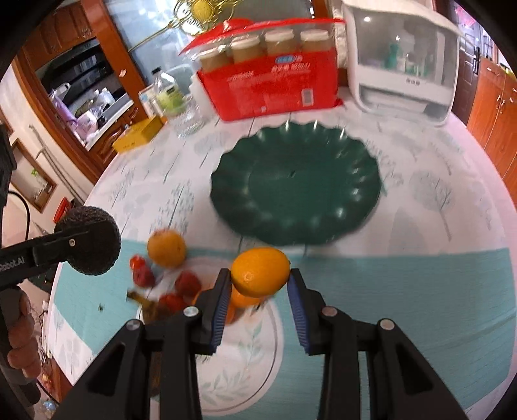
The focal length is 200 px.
Of the large yellow orange at (261, 270) and the green dish at (290, 184), the smaller one in real life is the large yellow orange.
the depth move for the green dish at (290, 184) to reach the large yellow orange at (261, 270), relative to the camera, is closer
For the large yellow orange at (261, 270) versus the green dish at (290, 184) in the camera frame, the vertical direction is down.
